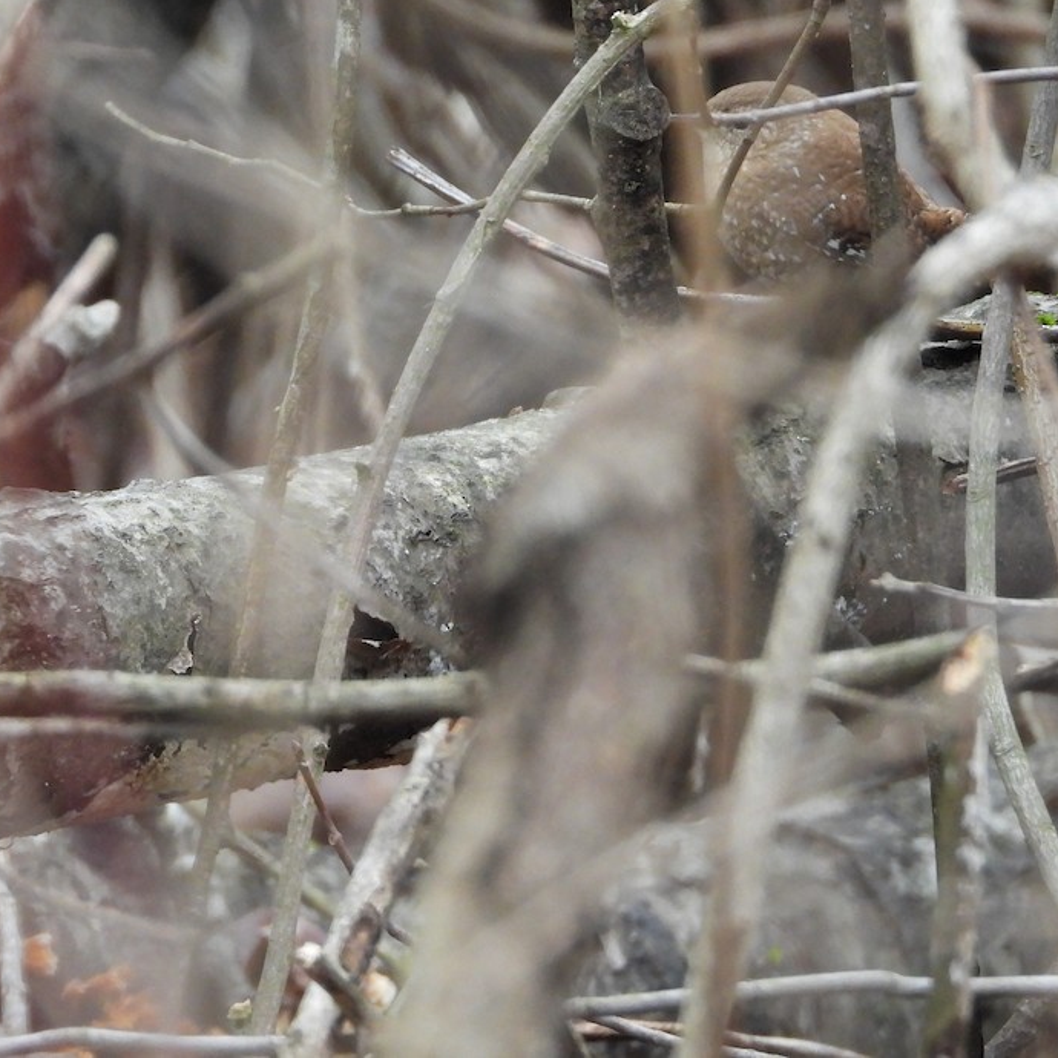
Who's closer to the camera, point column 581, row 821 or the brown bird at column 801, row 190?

Point column 581, row 821, by the look of it.

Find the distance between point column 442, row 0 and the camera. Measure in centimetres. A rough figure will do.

Point column 442, row 0 sits about 106 centimetres away.

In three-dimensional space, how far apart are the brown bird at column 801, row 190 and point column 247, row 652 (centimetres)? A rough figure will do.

About 30 centimetres, straight-line.

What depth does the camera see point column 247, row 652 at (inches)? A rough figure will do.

About 21 inches from the camera.

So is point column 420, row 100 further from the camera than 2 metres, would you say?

no

